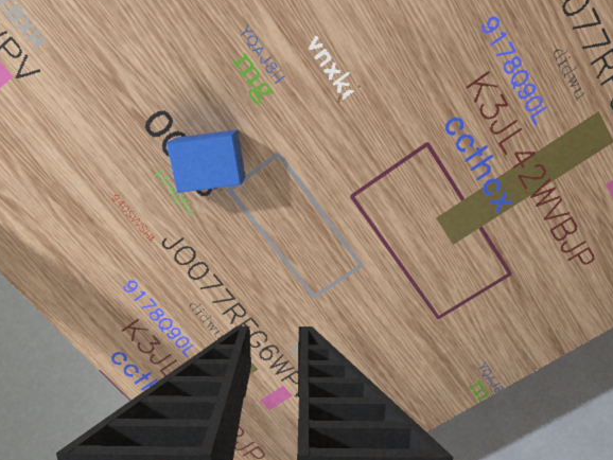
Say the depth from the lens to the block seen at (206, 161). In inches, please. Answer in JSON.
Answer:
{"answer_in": 14.8}
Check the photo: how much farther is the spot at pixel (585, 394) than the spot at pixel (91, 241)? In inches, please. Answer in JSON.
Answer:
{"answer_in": 7.0}
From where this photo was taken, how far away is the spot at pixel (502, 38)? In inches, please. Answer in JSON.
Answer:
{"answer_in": 15.1}
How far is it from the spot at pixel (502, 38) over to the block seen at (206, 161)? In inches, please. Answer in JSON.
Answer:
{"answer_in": 9.9}
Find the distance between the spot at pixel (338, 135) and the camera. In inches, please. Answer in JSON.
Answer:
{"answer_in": 15.9}
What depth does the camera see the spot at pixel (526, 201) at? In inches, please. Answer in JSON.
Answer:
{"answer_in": 16.7}
